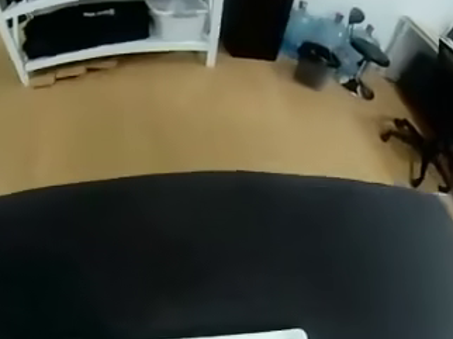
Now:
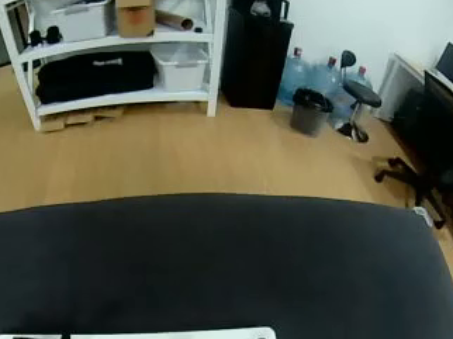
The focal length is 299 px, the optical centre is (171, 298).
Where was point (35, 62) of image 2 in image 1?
[21, 17]
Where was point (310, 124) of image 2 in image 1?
[314, 78]
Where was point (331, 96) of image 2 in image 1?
[337, 51]
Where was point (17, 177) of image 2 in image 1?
[7, 137]
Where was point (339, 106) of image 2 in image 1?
[345, 61]
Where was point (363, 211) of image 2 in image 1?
[384, 195]
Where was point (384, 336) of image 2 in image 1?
[404, 334]
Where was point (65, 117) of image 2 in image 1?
[55, 71]
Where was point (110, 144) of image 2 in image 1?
[104, 96]
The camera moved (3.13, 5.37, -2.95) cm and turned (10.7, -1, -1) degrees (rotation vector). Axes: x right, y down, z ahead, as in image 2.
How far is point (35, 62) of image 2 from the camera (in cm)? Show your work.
In image 1: (21, 17)
Lens distortion: too large to triangulate
Estimated depth ≈ 145.1 cm
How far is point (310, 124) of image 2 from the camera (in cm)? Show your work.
In image 1: (314, 78)
Lens distortion: too large to triangulate
Estimated depth ≈ 147.7 cm
